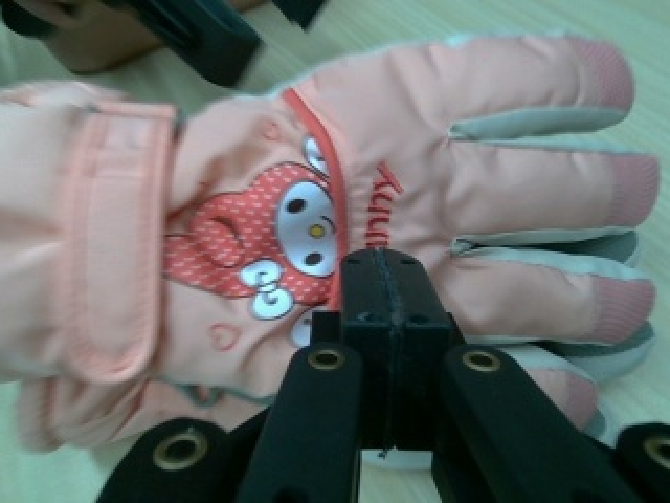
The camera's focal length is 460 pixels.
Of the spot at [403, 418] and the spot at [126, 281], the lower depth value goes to the spot at [403, 418].
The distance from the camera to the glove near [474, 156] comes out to 13 centimetres.
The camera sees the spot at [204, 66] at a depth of 14 centimetres.
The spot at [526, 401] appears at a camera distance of 6 centimetres.
